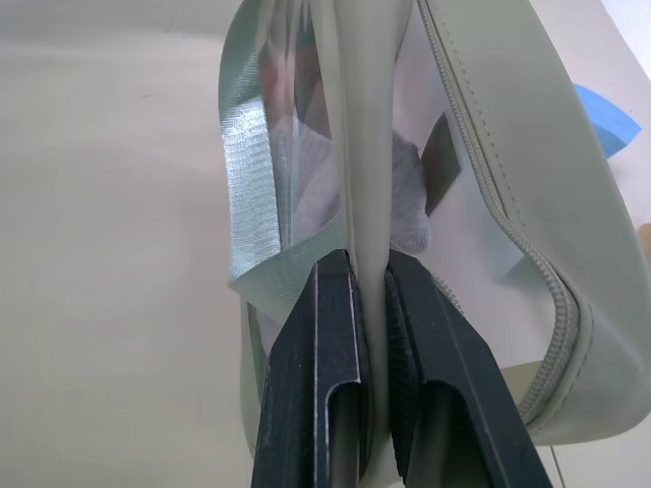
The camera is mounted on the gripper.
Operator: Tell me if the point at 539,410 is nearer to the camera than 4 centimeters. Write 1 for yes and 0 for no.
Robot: 0
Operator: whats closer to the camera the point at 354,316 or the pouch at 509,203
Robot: The point at 354,316
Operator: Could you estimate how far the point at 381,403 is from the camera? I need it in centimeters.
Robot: 6.9 centimeters
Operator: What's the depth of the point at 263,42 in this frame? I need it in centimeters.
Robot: 18.5 centimeters
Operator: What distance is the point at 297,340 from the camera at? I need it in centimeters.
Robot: 6.4 centimeters
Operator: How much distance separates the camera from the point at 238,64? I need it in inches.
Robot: 7.3 inches
